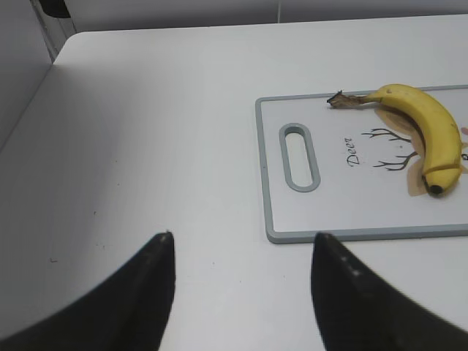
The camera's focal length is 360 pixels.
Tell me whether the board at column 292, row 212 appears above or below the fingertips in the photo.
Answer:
above
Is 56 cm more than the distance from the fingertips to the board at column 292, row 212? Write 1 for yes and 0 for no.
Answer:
1
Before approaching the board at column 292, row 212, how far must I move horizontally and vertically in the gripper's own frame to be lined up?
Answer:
right: 5.8 cm and down: 11.4 cm
